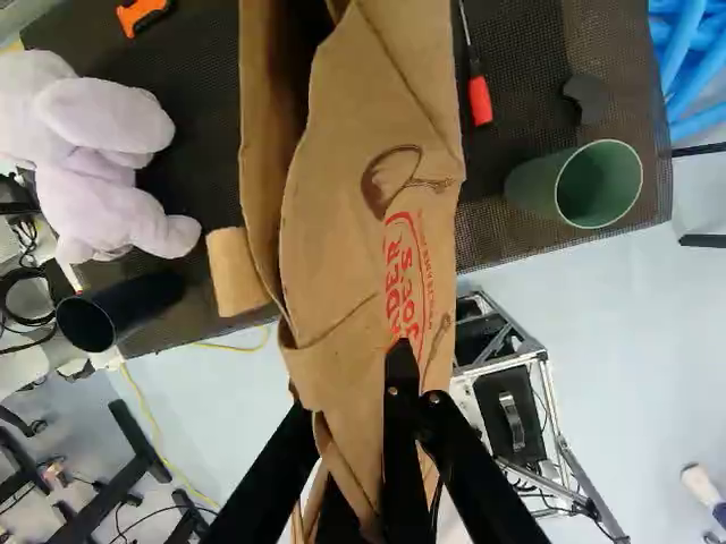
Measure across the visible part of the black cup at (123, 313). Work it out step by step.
Physical span ≈ 8.3 cm
Edges: (115, 284), (130, 334)
Apparent span = √((130 - 115)² + (334 - 284)²) = 52 px
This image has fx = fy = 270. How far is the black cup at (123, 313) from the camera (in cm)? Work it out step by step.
Depth = focal length × physical span / apparent span = 270 × 8.3 / 52 = 43.1 cm
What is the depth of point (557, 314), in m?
1.154
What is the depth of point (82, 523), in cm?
113.6
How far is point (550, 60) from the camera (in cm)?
38.5
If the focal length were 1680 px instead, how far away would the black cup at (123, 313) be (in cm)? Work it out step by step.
Depth = focal length × physical span / apparent span = 1680 × 8.3 / 52 = 268.2 cm
